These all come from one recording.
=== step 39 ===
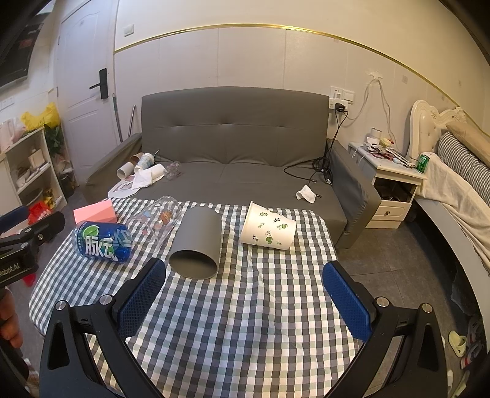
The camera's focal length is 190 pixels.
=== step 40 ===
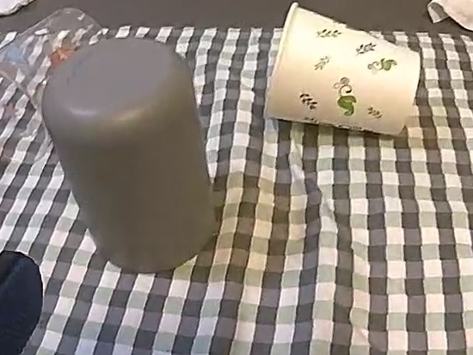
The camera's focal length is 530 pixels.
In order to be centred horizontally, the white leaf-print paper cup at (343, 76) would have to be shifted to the left.
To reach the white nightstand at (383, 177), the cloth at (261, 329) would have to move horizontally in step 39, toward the right.
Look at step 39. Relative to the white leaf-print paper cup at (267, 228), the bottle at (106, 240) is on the left in the image.
